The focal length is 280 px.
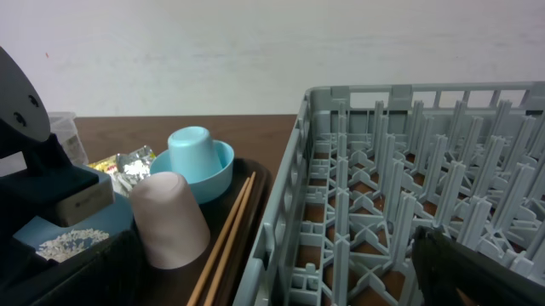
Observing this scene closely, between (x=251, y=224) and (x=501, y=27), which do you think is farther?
(x=501, y=27)

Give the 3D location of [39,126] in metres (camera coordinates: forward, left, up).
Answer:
(0.148, 0.125, 0.014)

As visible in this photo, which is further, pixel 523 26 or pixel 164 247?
pixel 523 26

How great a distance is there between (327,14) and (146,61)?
0.405 metres

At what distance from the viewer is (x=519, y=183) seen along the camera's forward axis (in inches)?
10.14

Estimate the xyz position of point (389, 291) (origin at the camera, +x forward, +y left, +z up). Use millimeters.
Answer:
(243, -106, -125)

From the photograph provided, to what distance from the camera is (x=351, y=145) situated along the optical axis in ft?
1.472

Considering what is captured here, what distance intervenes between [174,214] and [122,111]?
0.549 metres

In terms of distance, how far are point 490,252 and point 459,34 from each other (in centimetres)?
40.7

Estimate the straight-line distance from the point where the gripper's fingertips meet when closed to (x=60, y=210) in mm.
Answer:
146

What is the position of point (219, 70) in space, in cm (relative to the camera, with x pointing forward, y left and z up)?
(60.1, 11.0, 17.8)

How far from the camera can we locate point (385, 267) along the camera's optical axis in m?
0.255

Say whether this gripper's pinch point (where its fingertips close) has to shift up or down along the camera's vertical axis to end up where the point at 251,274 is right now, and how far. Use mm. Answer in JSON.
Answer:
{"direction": "down", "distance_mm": 39}

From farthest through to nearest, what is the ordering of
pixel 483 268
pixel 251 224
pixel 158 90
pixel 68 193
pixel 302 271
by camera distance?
pixel 158 90, pixel 251 224, pixel 302 271, pixel 68 193, pixel 483 268

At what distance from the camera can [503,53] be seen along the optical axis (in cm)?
48.9

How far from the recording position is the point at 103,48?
0.626 m

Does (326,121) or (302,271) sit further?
(326,121)

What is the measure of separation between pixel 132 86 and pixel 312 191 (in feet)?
1.747

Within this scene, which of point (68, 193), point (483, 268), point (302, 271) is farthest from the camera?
point (302, 271)

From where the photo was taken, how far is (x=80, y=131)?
65.4 centimetres

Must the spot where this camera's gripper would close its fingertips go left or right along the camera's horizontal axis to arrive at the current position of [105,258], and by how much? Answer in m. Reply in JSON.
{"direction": "left", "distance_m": 0.047}

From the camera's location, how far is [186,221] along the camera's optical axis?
0.276 meters

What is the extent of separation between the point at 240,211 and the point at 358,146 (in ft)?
0.724

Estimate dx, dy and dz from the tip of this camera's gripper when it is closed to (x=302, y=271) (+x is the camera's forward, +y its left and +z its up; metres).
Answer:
(0.162, -0.031, -0.077)

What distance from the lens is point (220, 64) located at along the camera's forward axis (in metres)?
0.594

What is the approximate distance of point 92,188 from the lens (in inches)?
7.28

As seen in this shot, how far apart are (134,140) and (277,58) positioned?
344mm
